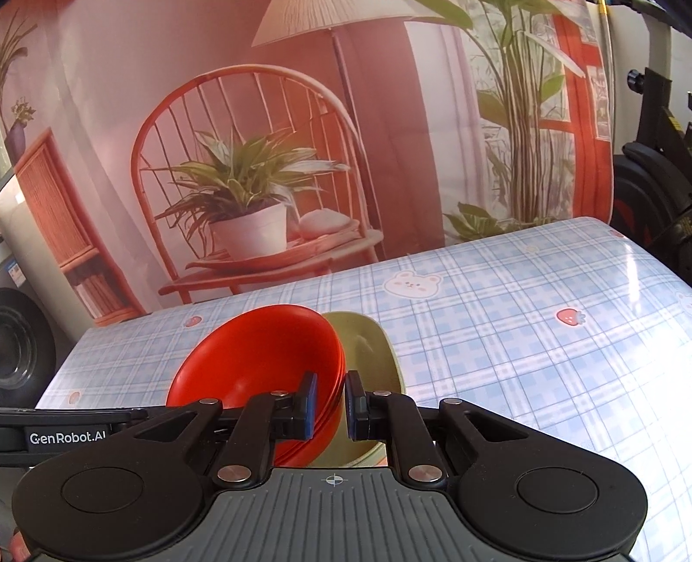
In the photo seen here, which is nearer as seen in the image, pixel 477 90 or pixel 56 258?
pixel 477 90

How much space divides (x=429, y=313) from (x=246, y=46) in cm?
44.8

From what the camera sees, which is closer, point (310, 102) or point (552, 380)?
point (552, 380)

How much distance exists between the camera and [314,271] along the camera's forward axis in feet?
1.938

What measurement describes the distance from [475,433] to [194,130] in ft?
1.769

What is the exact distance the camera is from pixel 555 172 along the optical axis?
1.588 ft

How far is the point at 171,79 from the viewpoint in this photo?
0.386 meters

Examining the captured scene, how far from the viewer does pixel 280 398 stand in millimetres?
92

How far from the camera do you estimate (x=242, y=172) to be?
488 mm

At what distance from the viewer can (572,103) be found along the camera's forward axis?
0.410 meters

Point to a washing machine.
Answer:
[20,346]

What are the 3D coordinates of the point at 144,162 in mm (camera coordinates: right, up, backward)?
(-344, 214, -458)

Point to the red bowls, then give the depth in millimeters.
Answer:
(259,351), 194 millimeters

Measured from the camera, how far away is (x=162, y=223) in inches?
20.80

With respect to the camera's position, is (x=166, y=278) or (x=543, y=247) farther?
(x=166, y=278)

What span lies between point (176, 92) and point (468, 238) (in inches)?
22.29

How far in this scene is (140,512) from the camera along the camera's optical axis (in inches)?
1.43

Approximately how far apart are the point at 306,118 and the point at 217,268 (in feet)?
1.060

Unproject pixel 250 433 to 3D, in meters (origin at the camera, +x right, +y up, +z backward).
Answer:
(-0.023, -0.036, -0.069)

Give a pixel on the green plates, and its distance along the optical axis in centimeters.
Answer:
(367, 346), 24.9 centimeters
